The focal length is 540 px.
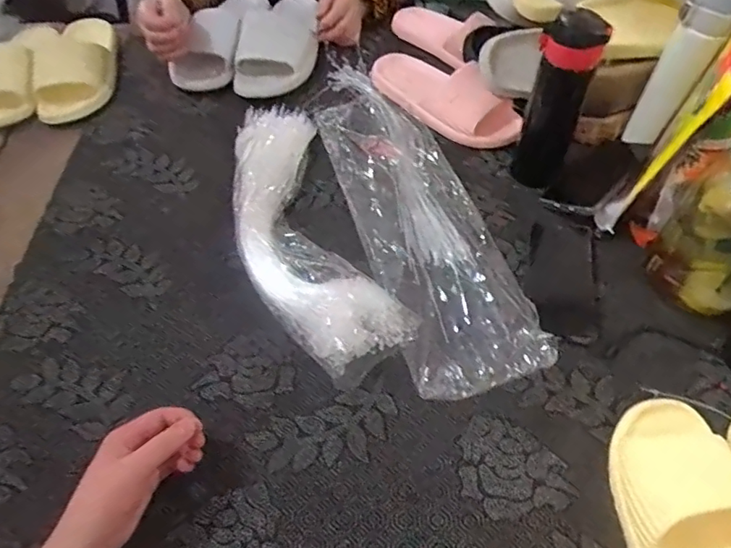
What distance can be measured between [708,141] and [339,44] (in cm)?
58.3

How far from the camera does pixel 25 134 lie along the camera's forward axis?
0.773m

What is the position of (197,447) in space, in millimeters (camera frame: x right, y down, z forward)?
(-147, 153, 474)

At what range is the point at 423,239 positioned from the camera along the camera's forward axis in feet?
2.161

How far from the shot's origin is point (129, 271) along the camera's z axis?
0.642m

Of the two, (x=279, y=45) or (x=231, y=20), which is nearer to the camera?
(x=231, y=20)

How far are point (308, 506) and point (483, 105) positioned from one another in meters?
0.556

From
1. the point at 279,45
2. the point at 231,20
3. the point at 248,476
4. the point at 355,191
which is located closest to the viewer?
the point at 248,476

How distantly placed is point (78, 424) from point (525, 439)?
1.446 ft

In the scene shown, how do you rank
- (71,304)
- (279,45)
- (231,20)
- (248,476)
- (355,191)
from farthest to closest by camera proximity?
(279,45), (231,20), (355,191), (71,304), (248,476)

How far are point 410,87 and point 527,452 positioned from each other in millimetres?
515

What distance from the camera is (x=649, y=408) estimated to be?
20.16 inches

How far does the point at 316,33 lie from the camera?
856mm

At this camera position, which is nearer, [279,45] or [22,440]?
[22,440]

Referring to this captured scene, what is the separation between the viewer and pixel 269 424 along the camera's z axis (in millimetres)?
527

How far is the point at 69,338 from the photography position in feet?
1.957

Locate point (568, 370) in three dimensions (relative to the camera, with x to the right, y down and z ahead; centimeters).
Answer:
(21.0, 10.0, 55.8)

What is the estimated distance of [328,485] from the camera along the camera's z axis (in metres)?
0.496

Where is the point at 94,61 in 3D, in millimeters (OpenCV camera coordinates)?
(-474, -372, 947)

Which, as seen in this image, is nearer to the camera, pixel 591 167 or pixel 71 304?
pixel 71 304

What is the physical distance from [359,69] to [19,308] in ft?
1.900

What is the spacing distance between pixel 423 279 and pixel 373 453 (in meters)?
0.209

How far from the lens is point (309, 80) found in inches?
33.08
